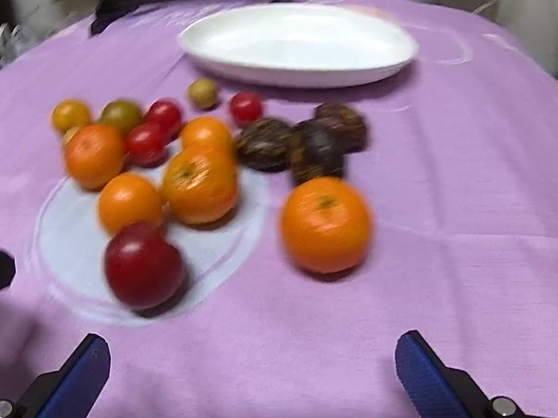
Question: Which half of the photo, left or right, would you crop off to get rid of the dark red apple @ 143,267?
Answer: left

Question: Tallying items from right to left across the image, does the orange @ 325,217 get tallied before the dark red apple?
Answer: yes

